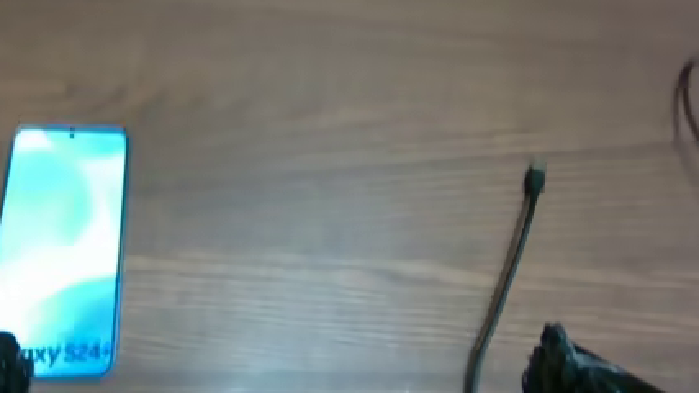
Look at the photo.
[INFO] larger camera distance the spot at (x=455, y=169) or the phone @ (x=63, y=254): The spot at (x=455, y=169)
[INFO] line length the spot at (x=454, y=298) to the phone @ (x=63, y=254): 25.7cm
[INFO] the spot at (x=179, y=328) depth (from camera): 31.9cm
[INFO] true distance the spot at (x=179, y=328) to the spot at (x=238, y=264): 5.4cm
[INFO] distance camera to the spot at (x=454, y=298): 37.8cm
